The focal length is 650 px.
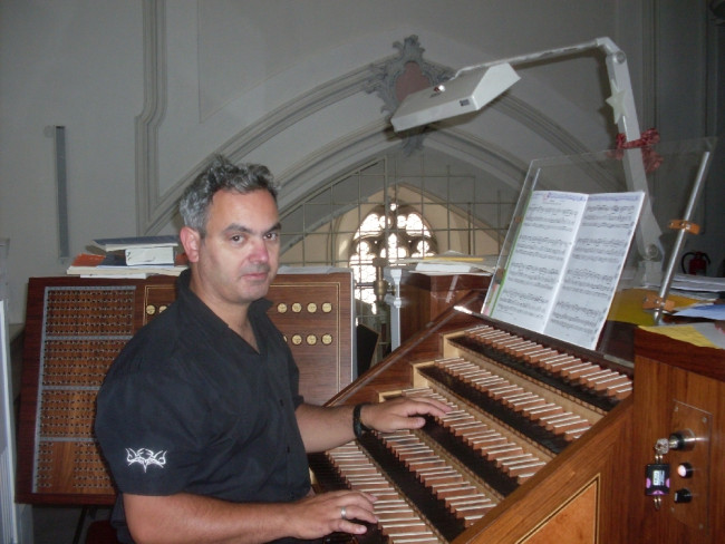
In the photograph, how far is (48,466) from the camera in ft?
7.44

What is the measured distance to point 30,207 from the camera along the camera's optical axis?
5102mm

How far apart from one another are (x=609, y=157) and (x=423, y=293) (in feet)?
2.53

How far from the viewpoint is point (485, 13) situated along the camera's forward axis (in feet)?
19.7

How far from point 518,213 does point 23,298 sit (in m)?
4.44

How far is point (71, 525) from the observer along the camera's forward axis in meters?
3.24

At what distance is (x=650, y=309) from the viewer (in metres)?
1.58

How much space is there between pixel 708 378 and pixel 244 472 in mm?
935

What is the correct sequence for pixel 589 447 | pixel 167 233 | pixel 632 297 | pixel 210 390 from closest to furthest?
1. pixel 589 447
2. pixel 210 390
3. pixel 632 297
4. pixel 167 233

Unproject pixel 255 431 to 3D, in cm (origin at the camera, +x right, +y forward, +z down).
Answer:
(-24, 145, 36)

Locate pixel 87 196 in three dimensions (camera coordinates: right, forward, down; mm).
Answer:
(-2205, 5234, -604)

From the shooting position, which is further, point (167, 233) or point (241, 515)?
point (167, 233)

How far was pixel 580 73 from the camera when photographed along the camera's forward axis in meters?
6.32

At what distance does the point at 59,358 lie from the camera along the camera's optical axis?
7.53 ft

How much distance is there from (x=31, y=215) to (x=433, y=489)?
4.67m

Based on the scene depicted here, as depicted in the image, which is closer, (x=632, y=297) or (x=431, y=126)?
(x=632, y=297)

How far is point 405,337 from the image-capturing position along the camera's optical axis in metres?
2.61

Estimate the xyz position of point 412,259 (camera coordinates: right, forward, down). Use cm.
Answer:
(21, 275, -5)

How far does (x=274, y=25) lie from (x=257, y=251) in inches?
181

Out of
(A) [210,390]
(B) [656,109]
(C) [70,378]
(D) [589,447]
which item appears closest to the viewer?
(D) [589,447]

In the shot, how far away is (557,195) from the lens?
71.5 inches

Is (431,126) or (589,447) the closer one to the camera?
(589,447)

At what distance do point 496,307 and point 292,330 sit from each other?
795 millimetres
